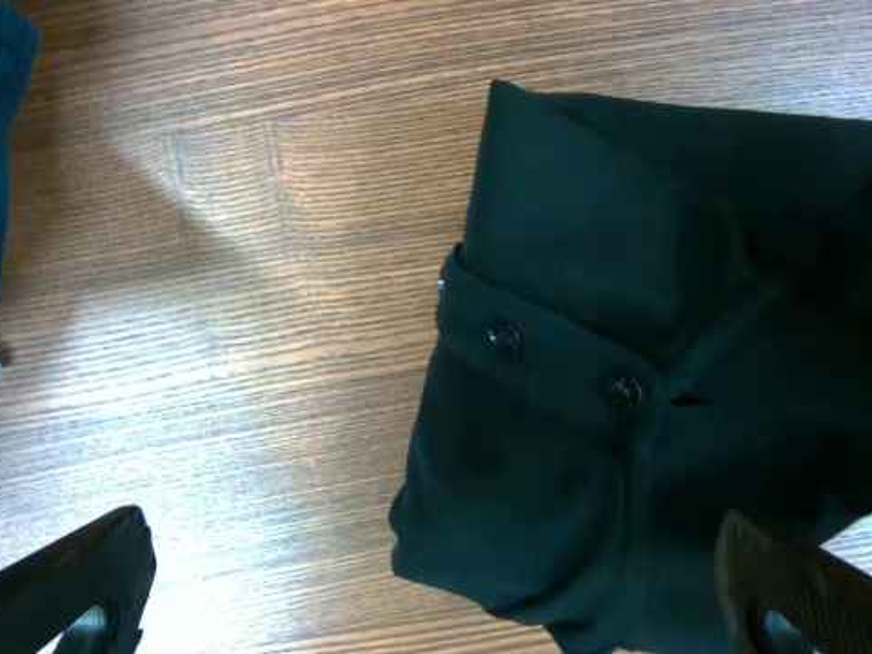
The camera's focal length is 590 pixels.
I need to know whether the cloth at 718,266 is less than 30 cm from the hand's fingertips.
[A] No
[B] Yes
B
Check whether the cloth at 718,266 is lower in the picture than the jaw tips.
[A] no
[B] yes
A
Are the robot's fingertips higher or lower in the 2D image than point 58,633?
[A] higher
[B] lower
A
